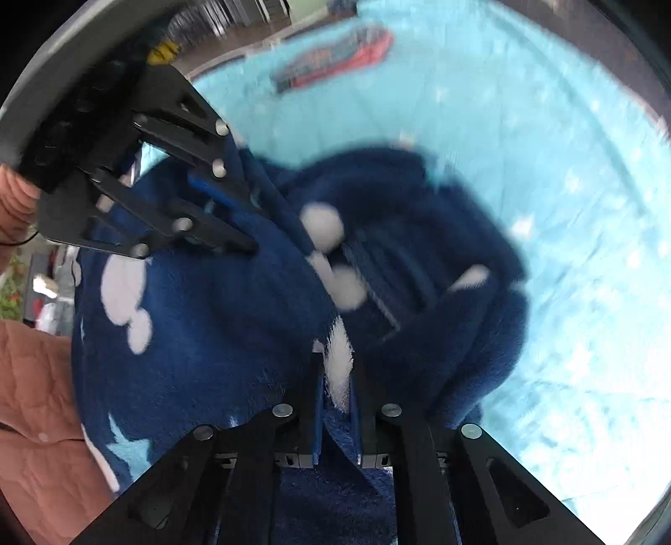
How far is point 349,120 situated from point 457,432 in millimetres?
262

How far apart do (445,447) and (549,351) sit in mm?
130

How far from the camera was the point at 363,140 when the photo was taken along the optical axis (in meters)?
0.201

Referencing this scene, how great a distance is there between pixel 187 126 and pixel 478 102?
0.293 m

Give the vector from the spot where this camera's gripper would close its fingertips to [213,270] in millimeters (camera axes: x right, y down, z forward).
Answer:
(-74, -51, 11)

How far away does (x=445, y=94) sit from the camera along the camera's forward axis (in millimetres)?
210

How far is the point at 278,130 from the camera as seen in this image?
22.6 cm

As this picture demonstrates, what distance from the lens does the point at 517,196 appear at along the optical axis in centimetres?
16.5

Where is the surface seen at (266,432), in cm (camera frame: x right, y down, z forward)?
(-2.1, 4.0, 6.8)

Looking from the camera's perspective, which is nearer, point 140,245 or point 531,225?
point 140,245

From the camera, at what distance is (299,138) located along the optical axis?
216 millimetres

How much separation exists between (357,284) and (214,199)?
104 millimetres

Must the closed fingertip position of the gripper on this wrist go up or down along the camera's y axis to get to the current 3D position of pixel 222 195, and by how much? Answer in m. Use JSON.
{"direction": "up", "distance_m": 0.095}

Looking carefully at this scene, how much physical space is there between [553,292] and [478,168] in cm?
11.8

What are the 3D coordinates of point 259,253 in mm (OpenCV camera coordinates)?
(-43, -24, 139)

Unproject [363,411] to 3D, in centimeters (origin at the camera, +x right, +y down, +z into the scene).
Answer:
(0.9, 3.8, 8.0)

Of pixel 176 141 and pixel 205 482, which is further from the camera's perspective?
pixel 176 141

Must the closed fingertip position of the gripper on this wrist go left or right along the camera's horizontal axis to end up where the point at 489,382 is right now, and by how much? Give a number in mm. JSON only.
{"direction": "right", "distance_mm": 77}

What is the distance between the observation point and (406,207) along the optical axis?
16.3cm

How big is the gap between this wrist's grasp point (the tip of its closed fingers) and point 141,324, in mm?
136

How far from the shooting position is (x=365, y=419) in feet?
0.248

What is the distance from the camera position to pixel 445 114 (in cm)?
20.0

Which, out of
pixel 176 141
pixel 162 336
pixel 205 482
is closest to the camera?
pixel 205 482

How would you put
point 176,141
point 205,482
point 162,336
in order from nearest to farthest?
1. point 205,482
2. point 176,141
3. point 162,336

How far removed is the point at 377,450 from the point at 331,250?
0.411 ft

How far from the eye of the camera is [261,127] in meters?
0.234
